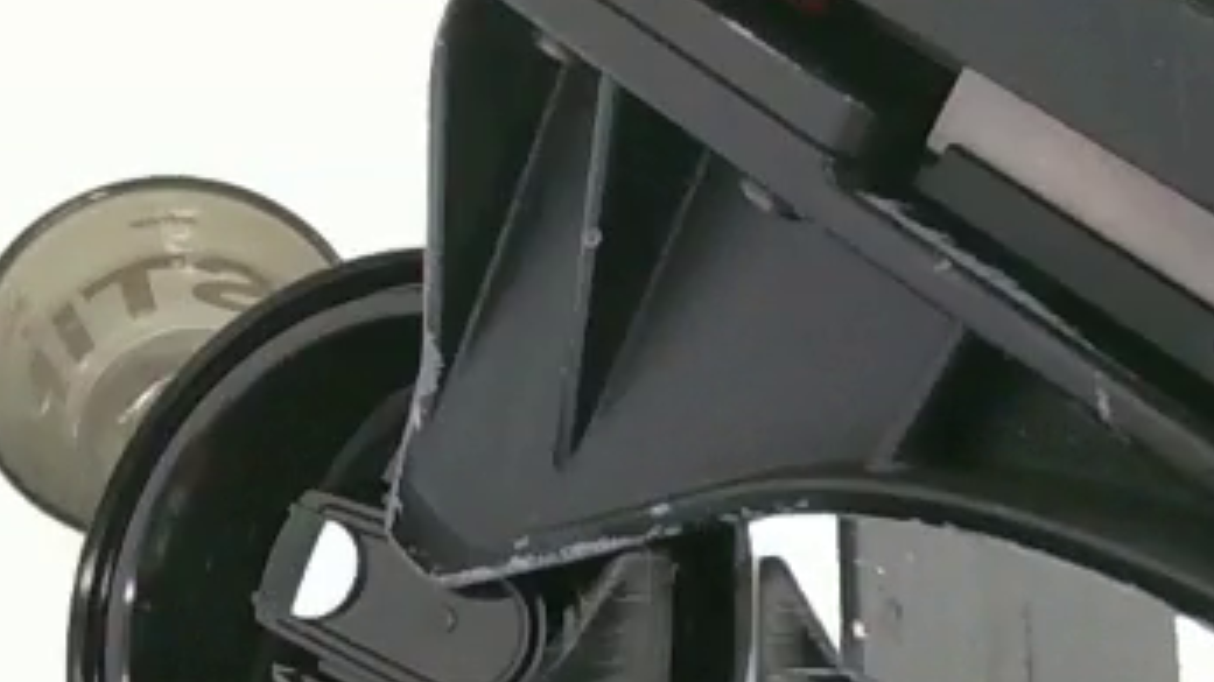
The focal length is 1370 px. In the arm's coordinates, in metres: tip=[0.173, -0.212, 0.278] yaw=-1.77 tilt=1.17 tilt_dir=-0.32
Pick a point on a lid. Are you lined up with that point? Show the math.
Lid: pixel (264, 666)
Spot straight below the gripper: (705, 595)
Gap right in the picture ≈ -0.048 m
Gap up in the picture ≈ -0.003 m
Picture right, in the arm's axes = (cos(yaw), sin(yaw)) = (cos(-1.77), sin(-1.77)) = (-0.198, -0.980)
Picture up, in the arm's axes = (-sin(yaw), cos(yaw)) = (0.980, -0.198)
Move = gap right × picture right + gap up × picture up = -0.048 × (-0.198, -0.980) + (-0.003) × (0.980, -0.198) = (0.007, 0.048) m
New position = tip + move = (0.173, -0.212) + (0.007, 0.048) = (0.180, -0.164) m
Distance to move = √(0.007² + 0.048²) = 0.049 m
Lined up (within 0.02 m)? 0.049 ≥ 0.02, so no
